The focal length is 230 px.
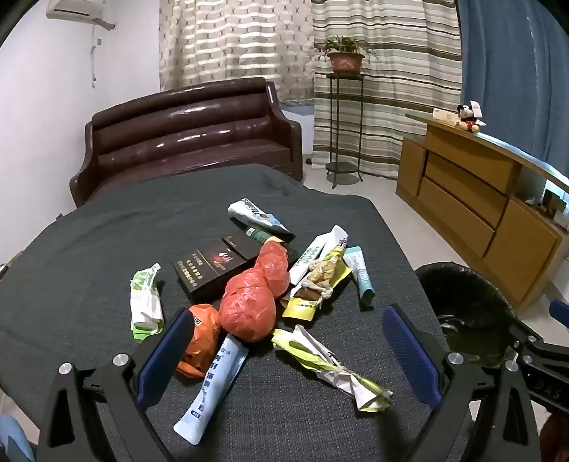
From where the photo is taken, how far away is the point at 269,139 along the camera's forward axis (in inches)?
76.97

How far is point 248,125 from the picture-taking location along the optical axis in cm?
190.9

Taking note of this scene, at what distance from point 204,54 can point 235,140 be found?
987mm

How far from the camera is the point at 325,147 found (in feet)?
6.808

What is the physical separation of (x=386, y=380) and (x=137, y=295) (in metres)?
0.228

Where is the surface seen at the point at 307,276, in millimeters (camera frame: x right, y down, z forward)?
(20, 40, 202)

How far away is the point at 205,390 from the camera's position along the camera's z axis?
0.123 metres

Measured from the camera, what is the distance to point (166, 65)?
1604mm

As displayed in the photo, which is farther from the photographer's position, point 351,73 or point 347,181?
point 347,181

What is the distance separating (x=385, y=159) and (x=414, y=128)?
40.5 centimetres

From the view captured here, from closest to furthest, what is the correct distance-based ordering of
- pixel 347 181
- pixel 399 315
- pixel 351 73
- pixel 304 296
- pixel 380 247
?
pixel 399 315, pixel 304 296, pixel 380 247, pixel 351 73, pixel 347 181

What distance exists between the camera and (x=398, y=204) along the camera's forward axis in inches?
61.68

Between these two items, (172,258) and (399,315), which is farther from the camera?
(172,258)

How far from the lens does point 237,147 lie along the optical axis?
5.921 feet

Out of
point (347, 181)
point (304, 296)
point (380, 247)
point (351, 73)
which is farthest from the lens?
point (347, 181)

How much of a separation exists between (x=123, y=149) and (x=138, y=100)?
453mm

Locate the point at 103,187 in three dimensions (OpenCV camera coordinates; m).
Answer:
(-1.426, -0.373, 1.416)

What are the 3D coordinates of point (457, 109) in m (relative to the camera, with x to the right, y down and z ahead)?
(1.014, -0.742, 0.960)

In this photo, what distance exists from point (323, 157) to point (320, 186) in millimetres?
451

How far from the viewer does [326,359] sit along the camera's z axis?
14.1cm

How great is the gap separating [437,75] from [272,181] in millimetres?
1786

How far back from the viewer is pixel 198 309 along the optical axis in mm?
164

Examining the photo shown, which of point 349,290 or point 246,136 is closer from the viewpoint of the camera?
point 349,290
